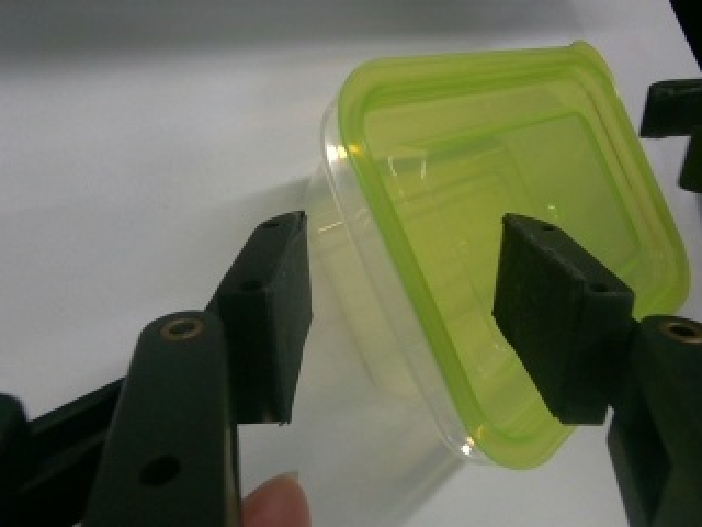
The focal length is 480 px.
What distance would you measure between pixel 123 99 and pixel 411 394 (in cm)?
12.7

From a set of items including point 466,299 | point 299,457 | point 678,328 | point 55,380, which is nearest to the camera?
point 678,328

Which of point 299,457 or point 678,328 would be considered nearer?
point 678,328

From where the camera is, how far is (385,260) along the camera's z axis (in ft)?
0.34

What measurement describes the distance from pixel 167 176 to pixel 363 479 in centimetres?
10.7

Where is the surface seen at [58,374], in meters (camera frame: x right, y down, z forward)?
(-0.067, 0.026, 0.112)

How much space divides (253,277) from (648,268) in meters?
0.18

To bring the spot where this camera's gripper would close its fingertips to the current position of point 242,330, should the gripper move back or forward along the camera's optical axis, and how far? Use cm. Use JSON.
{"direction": "back", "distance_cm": 2.8}

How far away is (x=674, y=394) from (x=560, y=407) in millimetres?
26

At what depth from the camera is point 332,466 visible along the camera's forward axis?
0.14 m

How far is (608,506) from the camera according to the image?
20.5cm

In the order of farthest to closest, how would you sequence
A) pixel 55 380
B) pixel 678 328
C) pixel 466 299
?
pixel 466 299 → pixel 55 380 → pixel 678 328

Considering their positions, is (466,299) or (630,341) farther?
(466,299)

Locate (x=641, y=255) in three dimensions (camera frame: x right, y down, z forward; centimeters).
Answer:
(12.4, -0.3, 19.6)

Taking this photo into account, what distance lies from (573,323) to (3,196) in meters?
0.13

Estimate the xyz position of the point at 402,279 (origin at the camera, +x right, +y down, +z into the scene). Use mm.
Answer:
(11, 4, 101)

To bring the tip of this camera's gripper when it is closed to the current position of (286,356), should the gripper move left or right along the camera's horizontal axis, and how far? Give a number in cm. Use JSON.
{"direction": "left", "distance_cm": 2.1}

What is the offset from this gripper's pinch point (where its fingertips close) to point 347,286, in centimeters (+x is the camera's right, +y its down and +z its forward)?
(-1.1, 1.2, 5.3)

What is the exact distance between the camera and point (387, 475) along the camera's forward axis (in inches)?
5.94

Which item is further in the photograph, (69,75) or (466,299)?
(466,299)

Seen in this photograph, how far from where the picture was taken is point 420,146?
0.18 metres

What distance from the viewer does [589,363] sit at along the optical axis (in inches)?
3.12

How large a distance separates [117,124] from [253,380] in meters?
0.09

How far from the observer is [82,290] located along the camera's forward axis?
11.9 centimetres

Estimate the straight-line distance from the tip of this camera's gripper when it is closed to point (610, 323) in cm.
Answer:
4.8

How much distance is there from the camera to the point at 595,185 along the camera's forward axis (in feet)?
0.65

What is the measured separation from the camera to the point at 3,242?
0.11 meters
